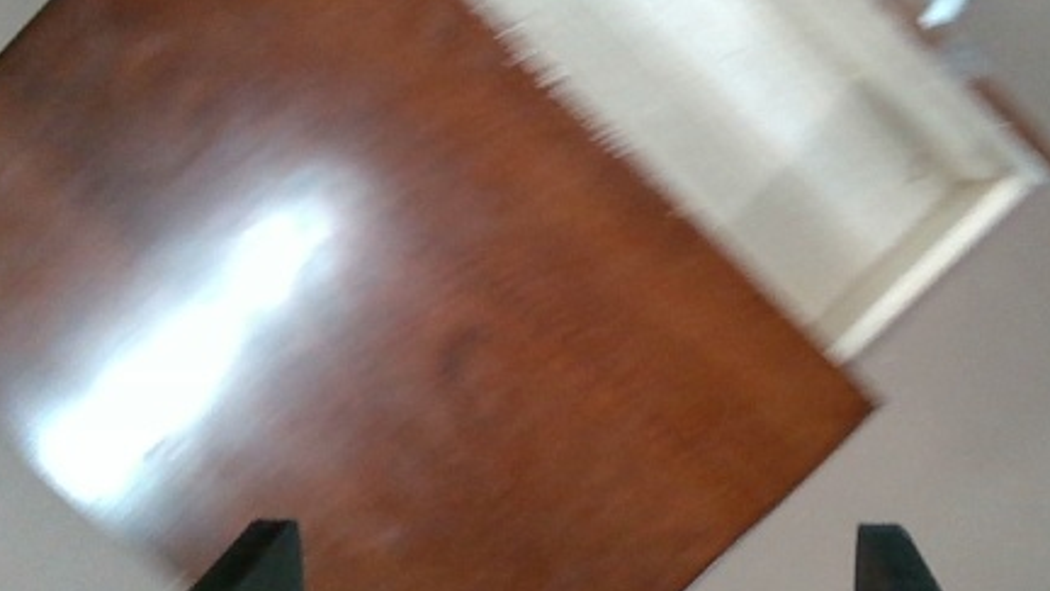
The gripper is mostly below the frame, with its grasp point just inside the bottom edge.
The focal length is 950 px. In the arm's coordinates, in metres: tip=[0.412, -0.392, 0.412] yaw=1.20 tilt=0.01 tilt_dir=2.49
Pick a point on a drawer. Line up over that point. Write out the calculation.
Drawer: at (681, 37)
Spot straight below the gripper: (610, 332)
Gap right in the picture ≈ 0.034 m
Gap up in the picture ≈ 0.125 m
Picture right, in the arm's axes = (cos(yaw), sin(yaw)) = (cos(1.20), sin(1.20)) = (0.362, 0.932)
Picture up, in the arm's axes = (-sin(yaw), cos(yaw)) = (-0.932, 0.362)
Move = gap right × picture right + gap up × picture up = 0.034 × (0.362, 0.932) + 0.125 × (-0.932, 0.362) = (-0.104, 0.077) m
Goal = tip + move = (0.412, -0.392) + (-0.104, 0.077) = (0.308, -0.315) m
Length of the move = √((-0.104)² + 0.077²) = 0.129 m
Lined up already (within 0.02 m)? 0.129 ≥ 0.02, so no
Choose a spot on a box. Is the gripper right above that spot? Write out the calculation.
Box: at (336, 329)
Spot straight below the gripper: (610, 332)
Gap right in the picture ≈ -0.108 m
Gap up in the picture ≈ 0.003 m
Picture right, in the arm's axes = (cos(yaw), sin(yaw)) = (cos(1.20), sin(1.20)) = (0.362, 0.932)
Picture up, in the arm's axes = (-sin(yaw), cos(yaw)) = (-0.932, 0.362)
Move = gap right × picture right + gap up × picture up = -0.108 × (0.362, 0.932) + 0.003 × (-0.932, 0.362) = (-0.042, -0.100) m
Goal = tip + move = (0.412, -0.392) + (-0.042, -0.100) = (0.370, -0.492) m
Length of the move = √((-0.042)² + (-0.100)²) = 0.108 m
Lined up (within 0.02 m)? 0.108 ≥ 0.02, so no
